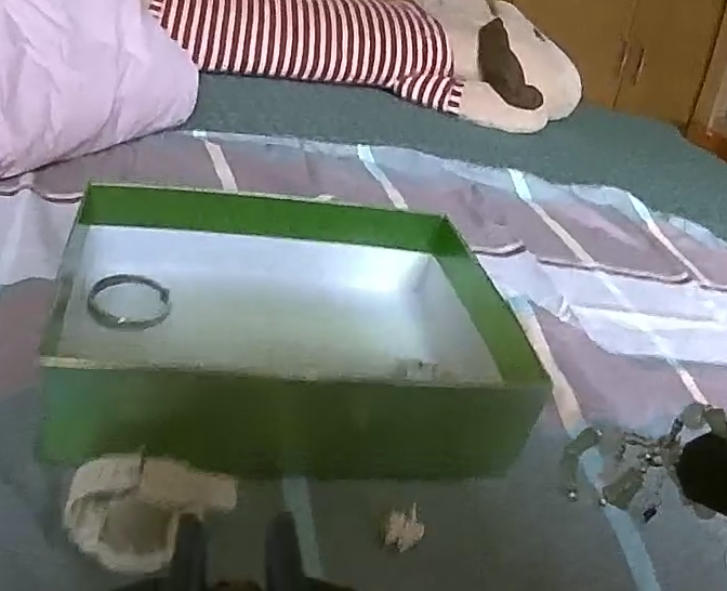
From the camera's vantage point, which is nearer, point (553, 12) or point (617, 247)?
point (617, 247)

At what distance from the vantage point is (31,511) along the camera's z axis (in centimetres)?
28.4

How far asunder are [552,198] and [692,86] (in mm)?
1142

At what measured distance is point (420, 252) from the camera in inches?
20.82

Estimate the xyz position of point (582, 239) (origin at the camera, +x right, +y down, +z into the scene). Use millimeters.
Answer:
(260, -68, 755)

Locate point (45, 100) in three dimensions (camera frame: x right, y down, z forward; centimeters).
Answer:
(-29.0, -19.3, 55.9)

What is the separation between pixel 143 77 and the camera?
0.655 meters

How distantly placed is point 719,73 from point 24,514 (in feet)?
6.154

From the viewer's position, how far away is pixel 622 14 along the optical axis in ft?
4.725

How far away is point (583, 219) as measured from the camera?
0.805m

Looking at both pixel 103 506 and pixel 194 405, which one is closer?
pixel 103 506

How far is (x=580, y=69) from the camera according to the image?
1.493 metres

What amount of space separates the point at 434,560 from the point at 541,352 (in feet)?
0.688

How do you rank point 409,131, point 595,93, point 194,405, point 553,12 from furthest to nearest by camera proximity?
point 595,93, point 553,12, point 409,131, point 194,405

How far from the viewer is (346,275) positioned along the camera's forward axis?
0.521 m

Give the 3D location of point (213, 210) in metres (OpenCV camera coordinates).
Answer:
(-0.107, -0.062, 0.471)

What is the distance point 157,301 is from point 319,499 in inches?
7.63

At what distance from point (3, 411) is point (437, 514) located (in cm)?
25.3

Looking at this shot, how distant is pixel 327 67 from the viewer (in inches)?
41.32

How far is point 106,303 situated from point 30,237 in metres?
0.118

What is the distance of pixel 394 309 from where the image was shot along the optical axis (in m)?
0.521

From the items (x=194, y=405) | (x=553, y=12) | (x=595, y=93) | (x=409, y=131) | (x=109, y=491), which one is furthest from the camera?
(x=595, y=93)

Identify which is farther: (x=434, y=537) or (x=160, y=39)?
(x=160, y=39)
